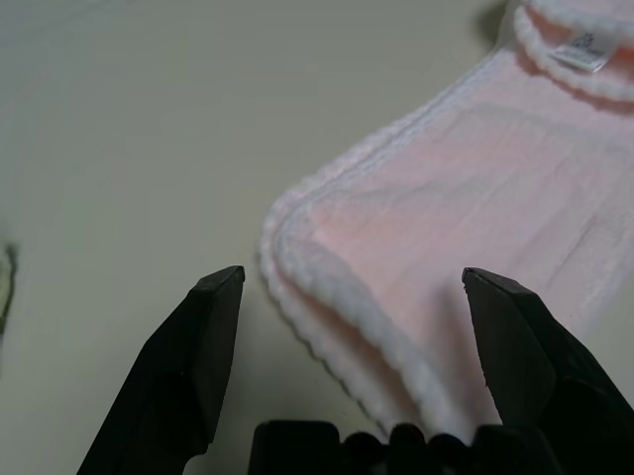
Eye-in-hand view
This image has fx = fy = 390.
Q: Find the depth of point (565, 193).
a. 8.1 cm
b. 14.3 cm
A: b
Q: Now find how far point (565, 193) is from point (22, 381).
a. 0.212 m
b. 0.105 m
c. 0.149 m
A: a
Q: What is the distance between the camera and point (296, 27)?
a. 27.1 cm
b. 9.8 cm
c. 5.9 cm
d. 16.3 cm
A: a
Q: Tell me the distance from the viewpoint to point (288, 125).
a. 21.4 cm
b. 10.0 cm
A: a
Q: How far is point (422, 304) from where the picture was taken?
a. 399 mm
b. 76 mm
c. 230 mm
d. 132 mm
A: d
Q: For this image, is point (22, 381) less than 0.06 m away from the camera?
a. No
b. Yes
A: a
